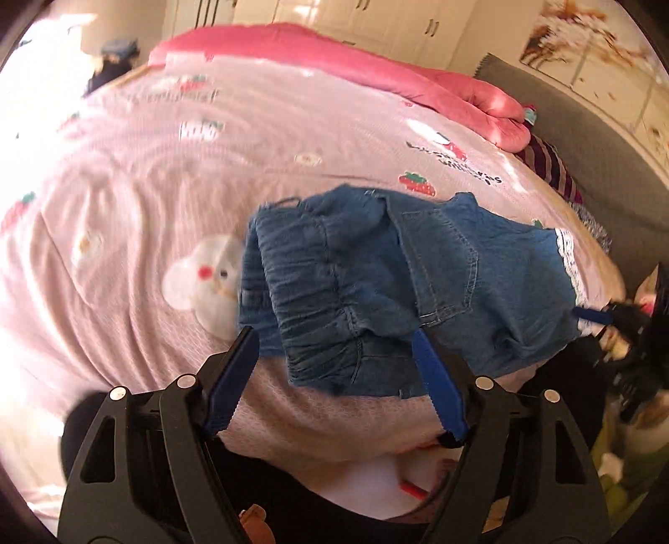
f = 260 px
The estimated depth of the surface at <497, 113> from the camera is 0.900 m.
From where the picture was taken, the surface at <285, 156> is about 0.283 m away.
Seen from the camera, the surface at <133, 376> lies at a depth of 0.112 m.
